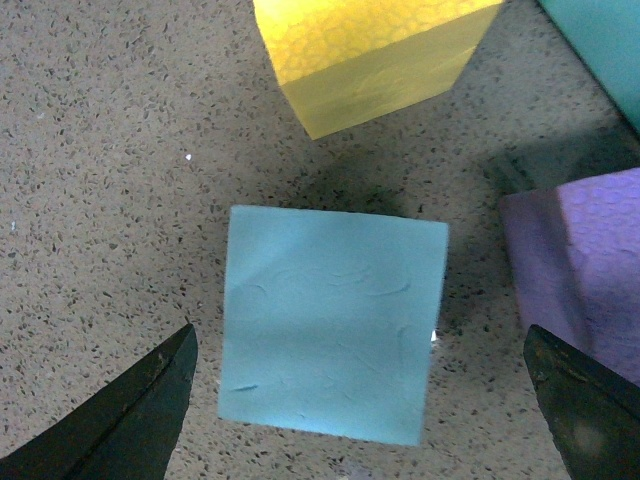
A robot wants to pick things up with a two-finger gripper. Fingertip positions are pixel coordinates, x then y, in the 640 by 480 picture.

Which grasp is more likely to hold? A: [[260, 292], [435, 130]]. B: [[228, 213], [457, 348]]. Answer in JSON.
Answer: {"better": "B", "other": "finger_hits_object"}

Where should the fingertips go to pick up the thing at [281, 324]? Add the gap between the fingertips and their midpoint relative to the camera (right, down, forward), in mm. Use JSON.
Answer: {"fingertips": [[220, 289], [455, 317]], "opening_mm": 78, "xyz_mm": [5, 19, 131]}

